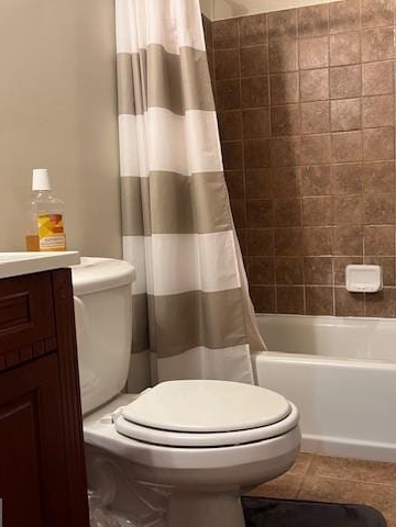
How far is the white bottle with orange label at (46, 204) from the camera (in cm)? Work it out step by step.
Opposite edges: (46, 168), (46, 251)
True span ≈ 22.4 cm
Span in the image = 251 - 168 = 83 px
Focal length ≈ 560 px
Distance = focal length · true span / span in the image = 560 · 22.4 / 83 = 151.1 cm
